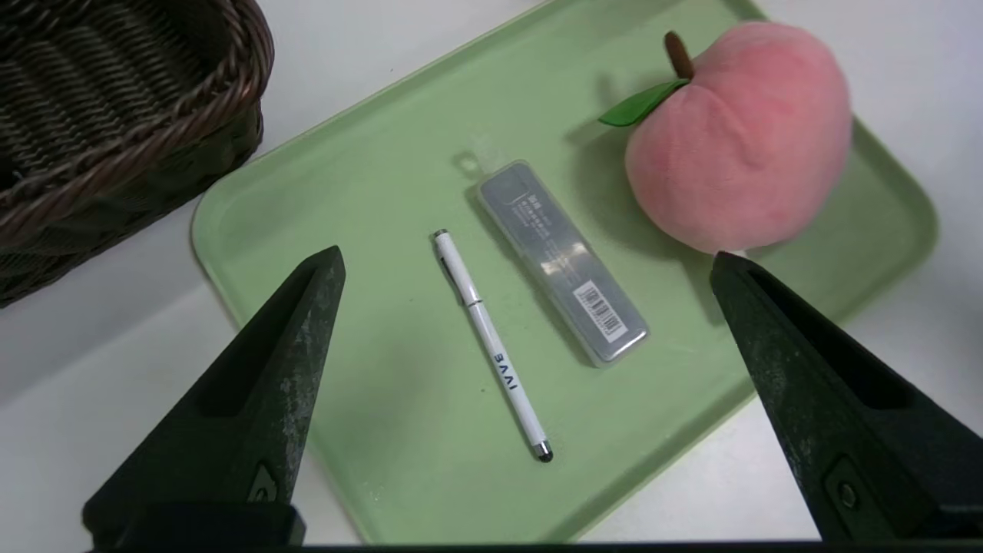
Out of the peach at column 737, row 137 and the pen at column 491, row 346, which is closer in?

The peach

Could you tell me the width of the peach at column 737, row 137?

9.8 centimetres

What's the camera depth reading for the dark brown basket at column 114, row 114?

29.2 centimetres

